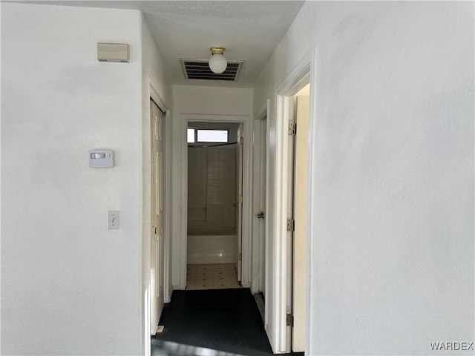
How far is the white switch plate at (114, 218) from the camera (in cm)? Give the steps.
Endpoints: (113, 210), (113, 229)
Physical span ≈ 10.8 cm
Span in the image = 229 - 210 = 19 px
Focal length ≈ 310 px
Depth = focal length · physical span / span in the image = 310 · 10.8 / 19 = 176.2 cm
